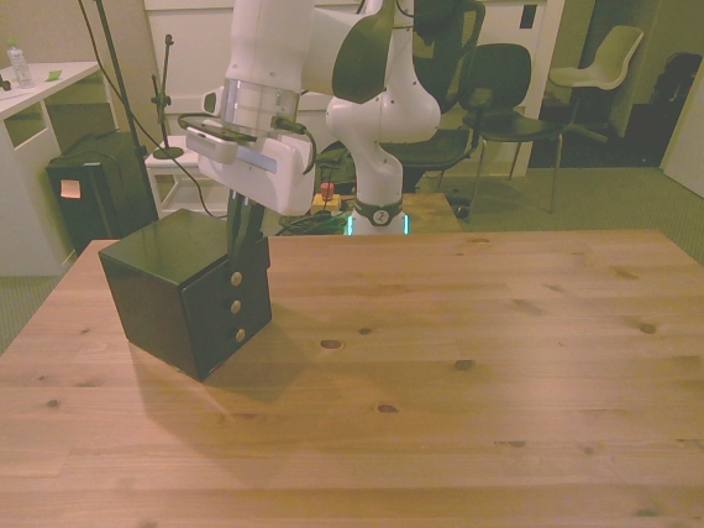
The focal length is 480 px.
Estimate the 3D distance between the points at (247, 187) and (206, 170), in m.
0.094
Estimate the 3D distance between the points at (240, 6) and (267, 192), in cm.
18.9
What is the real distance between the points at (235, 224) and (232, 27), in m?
0.219
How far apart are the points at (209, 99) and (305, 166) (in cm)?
16.7
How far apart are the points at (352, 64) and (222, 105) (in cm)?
15.5
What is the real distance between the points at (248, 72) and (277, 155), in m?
0.090
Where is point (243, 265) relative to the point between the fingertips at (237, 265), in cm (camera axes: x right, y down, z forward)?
0.9, 0.0, -0.4
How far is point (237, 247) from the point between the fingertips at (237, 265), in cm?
3.2
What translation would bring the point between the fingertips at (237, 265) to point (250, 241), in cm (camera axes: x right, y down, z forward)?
1.9, -2.9, -2.1
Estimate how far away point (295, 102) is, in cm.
53.5
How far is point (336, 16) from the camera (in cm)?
56.2
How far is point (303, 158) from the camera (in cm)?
50.5
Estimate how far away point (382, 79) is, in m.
0.570
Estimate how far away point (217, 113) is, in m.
0.553
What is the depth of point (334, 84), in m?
0.578
